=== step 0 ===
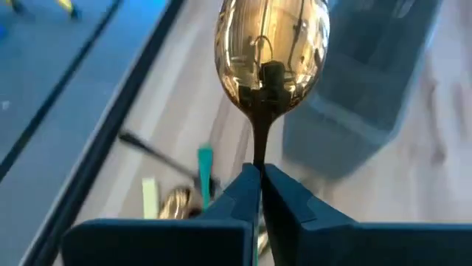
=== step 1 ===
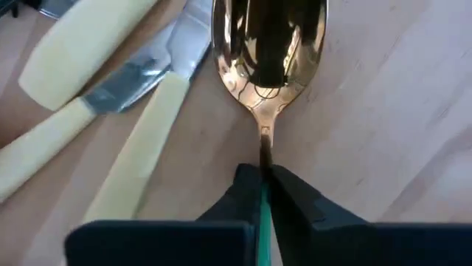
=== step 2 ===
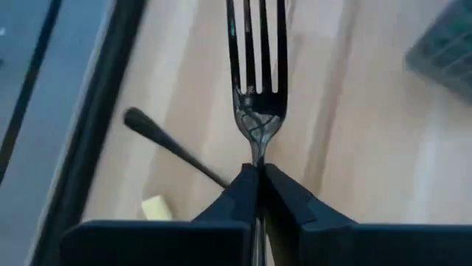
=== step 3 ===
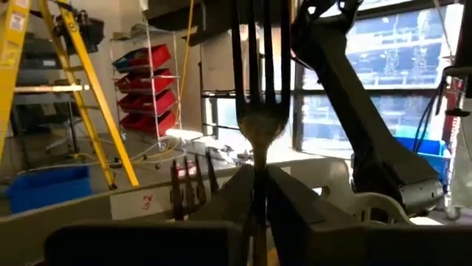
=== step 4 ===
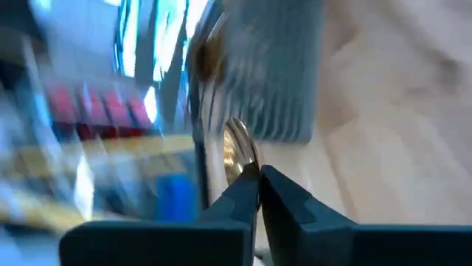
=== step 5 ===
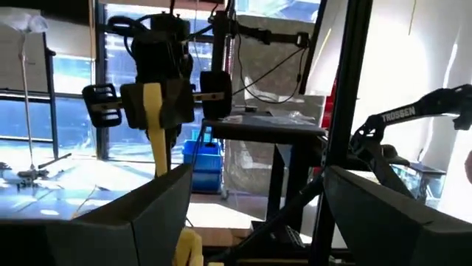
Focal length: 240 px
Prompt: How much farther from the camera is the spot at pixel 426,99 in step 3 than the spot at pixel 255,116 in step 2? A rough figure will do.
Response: 225 cm

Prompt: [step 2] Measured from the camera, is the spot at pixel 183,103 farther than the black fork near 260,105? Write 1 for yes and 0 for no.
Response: 1

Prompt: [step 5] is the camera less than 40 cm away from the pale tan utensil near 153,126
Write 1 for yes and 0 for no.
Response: 1

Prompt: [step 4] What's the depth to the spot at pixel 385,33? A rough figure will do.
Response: Approximately 23 cm

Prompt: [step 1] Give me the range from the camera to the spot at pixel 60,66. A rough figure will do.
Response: Approximately 11 cm

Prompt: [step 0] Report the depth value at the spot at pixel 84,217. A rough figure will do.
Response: Approximately 32 cm

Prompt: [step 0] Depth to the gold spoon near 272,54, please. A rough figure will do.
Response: Approximately 9 cm

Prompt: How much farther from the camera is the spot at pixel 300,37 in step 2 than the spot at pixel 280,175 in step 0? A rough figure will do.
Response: 12 cm

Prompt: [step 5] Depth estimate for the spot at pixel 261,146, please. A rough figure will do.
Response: Approximately 224 cm

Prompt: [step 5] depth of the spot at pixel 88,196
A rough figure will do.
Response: Approximately 226 cm

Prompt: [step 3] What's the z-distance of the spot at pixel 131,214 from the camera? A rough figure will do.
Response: Approximately 12 cm

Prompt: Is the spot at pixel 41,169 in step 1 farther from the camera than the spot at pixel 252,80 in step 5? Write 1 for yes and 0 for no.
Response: 0

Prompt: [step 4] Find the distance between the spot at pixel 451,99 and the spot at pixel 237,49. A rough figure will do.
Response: Approximately 19 cm

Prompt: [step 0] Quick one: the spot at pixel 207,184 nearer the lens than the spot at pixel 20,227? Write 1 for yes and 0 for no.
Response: 1

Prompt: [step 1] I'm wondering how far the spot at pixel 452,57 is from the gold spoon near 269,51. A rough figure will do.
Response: Approximately 9 cm

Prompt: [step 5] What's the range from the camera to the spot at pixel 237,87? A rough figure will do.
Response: Approximately 215 cm

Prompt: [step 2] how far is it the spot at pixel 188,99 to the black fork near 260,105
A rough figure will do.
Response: Approximately 13 cm

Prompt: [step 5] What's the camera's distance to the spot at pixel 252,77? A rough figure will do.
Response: Approximately 216 cm

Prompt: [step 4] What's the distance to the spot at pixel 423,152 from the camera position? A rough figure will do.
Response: Approximately 20 cm

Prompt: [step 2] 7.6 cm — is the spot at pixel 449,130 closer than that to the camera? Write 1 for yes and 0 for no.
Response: 0

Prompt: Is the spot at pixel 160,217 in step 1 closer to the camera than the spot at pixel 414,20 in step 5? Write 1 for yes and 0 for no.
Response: 1

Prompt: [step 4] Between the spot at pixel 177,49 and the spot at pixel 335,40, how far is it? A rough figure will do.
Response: Approximately 19 cm

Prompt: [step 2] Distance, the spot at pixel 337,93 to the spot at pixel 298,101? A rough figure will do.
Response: Approximately 3 cm

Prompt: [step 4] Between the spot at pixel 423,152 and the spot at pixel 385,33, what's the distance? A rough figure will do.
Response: Approximately 12 cm

